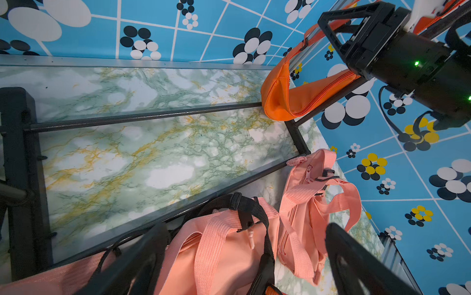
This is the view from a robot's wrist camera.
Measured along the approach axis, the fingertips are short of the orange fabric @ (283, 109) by thirty-five centimetres.
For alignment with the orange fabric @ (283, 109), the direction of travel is right.
